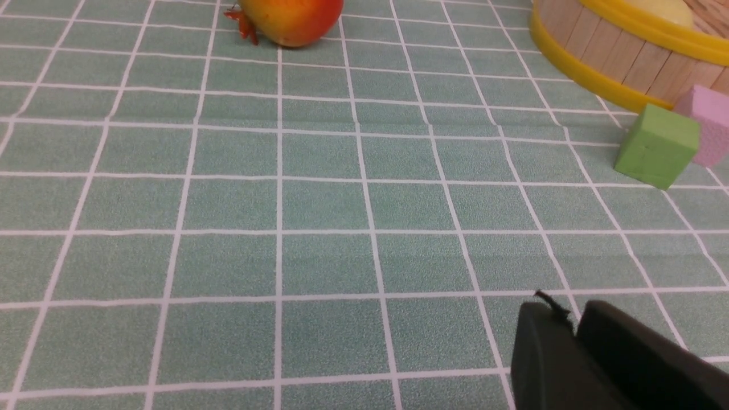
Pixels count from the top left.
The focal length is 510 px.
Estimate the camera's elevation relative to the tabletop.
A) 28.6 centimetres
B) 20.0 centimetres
B

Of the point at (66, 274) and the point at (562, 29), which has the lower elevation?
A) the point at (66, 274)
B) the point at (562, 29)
A

